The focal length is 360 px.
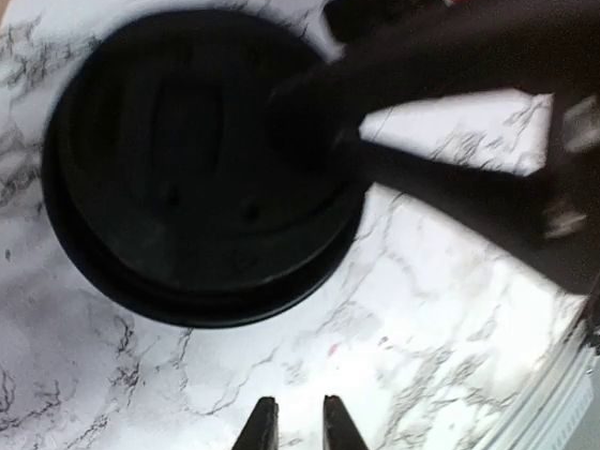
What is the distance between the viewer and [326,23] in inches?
4.13

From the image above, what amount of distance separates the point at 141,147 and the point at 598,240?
88mm

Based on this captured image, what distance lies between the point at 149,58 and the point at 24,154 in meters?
0.150

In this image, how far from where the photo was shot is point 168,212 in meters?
0.067

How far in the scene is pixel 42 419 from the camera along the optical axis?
0.453ft

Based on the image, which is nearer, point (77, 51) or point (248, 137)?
point (248, 137)

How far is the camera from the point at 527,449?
0.247m

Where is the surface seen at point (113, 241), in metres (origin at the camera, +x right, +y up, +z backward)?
(-0.035, -0.003, -0.062)

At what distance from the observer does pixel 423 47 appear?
0.046 metres

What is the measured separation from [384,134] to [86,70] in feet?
0.690

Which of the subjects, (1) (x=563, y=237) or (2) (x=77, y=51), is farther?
(2) (x=77, y=51)

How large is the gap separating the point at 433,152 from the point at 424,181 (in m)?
0.209

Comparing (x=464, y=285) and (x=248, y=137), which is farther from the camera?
(x=464, y=285)

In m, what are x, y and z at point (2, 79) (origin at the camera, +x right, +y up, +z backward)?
(-0.184, 0.090, -0.159)

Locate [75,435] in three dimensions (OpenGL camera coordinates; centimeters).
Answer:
(-11.8, -11.1, -14.3)

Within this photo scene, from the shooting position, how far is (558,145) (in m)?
0.048

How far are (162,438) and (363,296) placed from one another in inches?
5.61

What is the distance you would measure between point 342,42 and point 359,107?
6.3 centimetres

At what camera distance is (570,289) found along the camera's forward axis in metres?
0.061

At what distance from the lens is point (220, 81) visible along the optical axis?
0.249 feet

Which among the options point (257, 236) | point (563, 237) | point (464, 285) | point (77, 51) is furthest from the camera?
point (464, 285)

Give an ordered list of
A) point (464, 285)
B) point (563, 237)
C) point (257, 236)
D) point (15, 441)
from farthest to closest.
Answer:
1. point (464, 285)
2. point (15, 441)
3. point (257, 236)
4. point (563, 237)

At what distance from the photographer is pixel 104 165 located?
64mm
